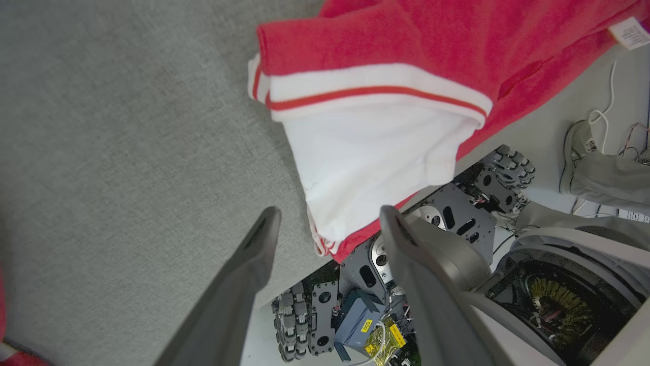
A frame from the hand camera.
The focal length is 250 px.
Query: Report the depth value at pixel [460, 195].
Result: roughly 21 inches
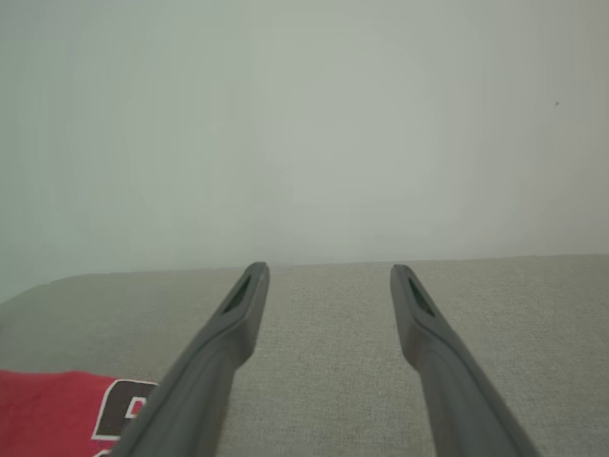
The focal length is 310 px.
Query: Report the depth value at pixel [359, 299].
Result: roughly 14 inches
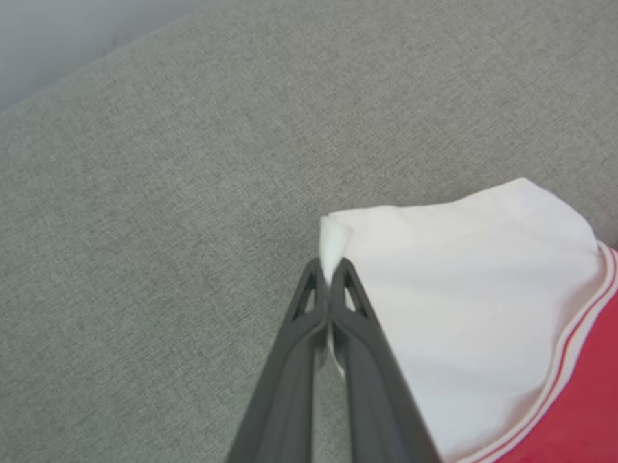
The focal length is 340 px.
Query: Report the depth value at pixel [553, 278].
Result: roughly 6 inches
